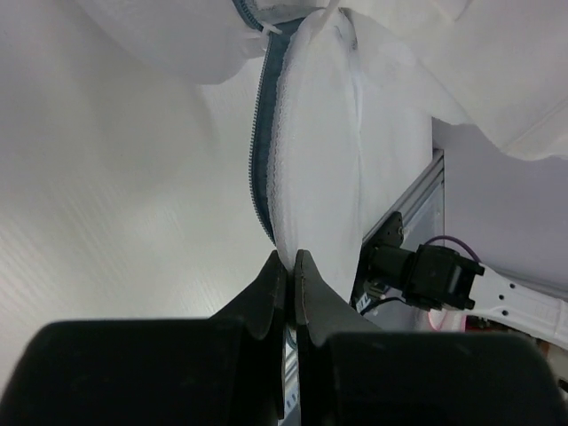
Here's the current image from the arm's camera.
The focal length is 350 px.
camera range to the spot at (480, 145): 0.66 m
the dark blue zip at (259, 151) distance to camera: 0.13 m
estimated depth of the spot at (37, 373): 0.03 m
dist the dark blue zip at (259, 151) to the spot at (521, 266): 0.81 m
nearest pick (the spot at (201, 221), the spot at (181, 51)): the spot at (181, 51)
straight-line distance the spot at (201, 221) to the spot at (181, 51): 0.13 m
which farther the spot at (405, 127) vs the spot at (521, 266): the spot at (521, 266)
